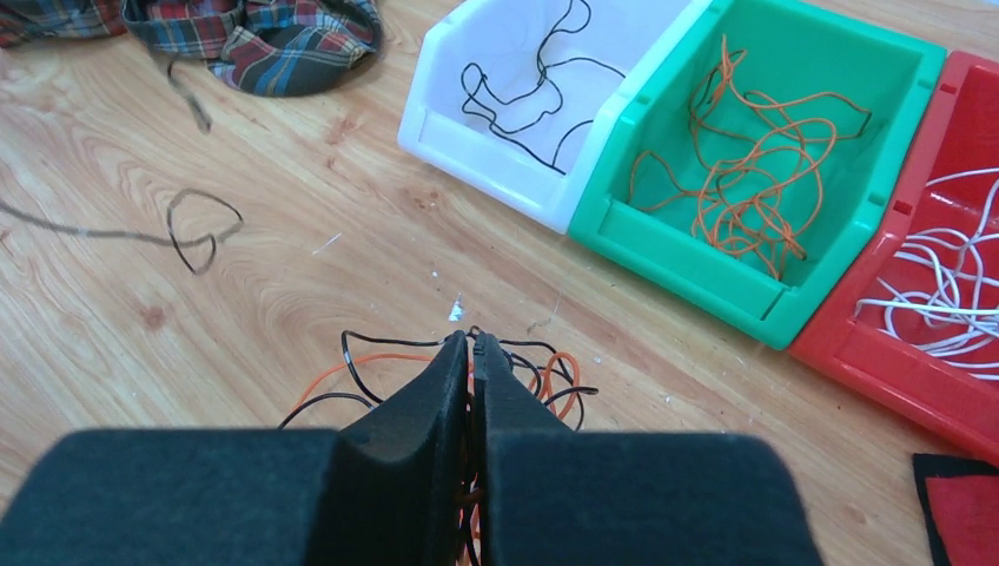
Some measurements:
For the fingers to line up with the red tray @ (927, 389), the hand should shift 19.2 centimetres to the right.
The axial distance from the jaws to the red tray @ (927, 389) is 2.3 centimetres.
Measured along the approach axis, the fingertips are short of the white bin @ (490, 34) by 23.8 centimetres.
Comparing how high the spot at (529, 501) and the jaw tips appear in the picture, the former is lower.
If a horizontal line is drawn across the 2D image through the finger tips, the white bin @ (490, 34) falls above it.
